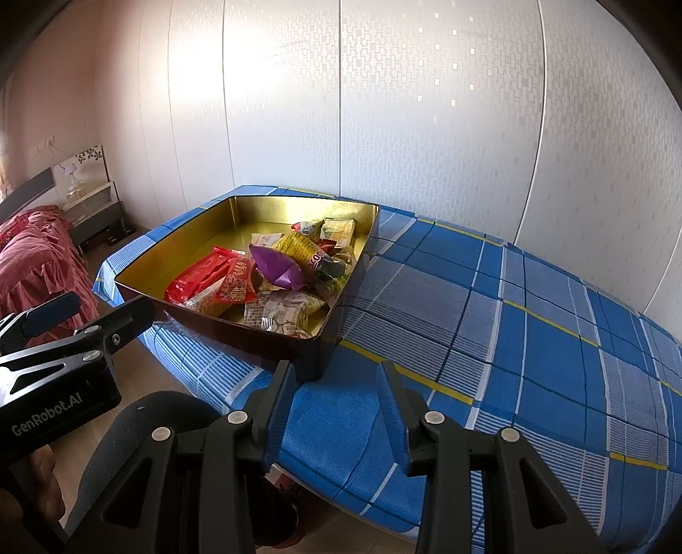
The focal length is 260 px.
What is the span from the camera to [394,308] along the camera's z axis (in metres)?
0.27

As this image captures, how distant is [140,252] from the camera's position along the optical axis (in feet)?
1.27

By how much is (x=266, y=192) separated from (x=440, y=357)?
54.3 centimetres

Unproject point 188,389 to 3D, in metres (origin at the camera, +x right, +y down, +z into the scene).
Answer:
(-0.146, 0.091, 0.219)

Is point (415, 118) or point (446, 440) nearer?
point (446, 440)

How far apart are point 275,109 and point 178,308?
0.56 meters

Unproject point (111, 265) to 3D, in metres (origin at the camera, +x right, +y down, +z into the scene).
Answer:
(-0.421, -0.060, 0.357)

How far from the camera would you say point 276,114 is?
51.2 centimetres

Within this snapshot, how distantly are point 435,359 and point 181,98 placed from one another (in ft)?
3.56

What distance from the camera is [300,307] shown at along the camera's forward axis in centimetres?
21.5

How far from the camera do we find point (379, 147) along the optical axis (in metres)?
0.45

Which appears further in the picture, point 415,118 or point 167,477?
point 415,118

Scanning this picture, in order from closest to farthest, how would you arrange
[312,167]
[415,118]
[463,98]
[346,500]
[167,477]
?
[167,477] < [346,500] < [463,98] < [415,118] < [312,167]

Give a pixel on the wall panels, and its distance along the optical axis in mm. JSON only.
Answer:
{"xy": [256, 107], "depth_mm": 523}

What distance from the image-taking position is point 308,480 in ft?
0.48

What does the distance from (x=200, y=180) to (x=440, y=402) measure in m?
1.00

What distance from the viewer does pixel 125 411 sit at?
5.68 inches

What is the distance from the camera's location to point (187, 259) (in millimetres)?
351
